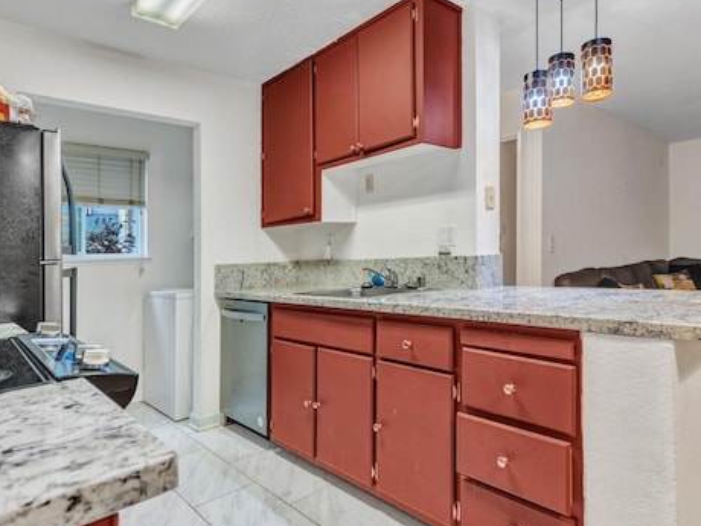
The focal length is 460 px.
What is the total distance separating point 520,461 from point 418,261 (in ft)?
4.06

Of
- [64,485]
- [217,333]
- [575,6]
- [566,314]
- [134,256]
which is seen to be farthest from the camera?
[134,256]

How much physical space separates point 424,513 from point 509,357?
721mm

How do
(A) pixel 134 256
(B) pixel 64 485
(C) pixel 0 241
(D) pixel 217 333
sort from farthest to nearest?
(A) pixel 134 256, (D) pixel 217 333, (C) pixel 0 241, (B) pixel 64 485

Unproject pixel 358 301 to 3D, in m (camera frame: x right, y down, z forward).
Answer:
(0.04, 0.16, 1.88)

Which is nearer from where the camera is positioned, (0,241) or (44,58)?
(0,241)

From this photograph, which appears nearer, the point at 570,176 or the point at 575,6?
the point at 575,6

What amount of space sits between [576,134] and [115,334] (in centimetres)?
397

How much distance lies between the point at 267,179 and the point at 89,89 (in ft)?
3.51

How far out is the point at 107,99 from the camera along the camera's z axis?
8.69ft

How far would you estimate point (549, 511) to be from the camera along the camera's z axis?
1306 mm

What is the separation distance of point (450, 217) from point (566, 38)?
4.21ft

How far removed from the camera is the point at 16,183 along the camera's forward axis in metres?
1.70

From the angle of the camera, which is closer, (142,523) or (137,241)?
(142,523)

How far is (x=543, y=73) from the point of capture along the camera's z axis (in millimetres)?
2049

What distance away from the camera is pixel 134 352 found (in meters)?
3.47

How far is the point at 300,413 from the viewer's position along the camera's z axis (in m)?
2.28

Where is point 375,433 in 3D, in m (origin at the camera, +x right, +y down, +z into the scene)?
(0.11, 0.69, 1.87)

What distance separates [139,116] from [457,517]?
2662 mm

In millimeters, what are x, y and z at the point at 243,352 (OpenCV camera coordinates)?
(-619, 526, 2752)

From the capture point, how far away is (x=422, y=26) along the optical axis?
2022 mm

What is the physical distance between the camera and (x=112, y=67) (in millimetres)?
2667

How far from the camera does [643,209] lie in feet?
16.5
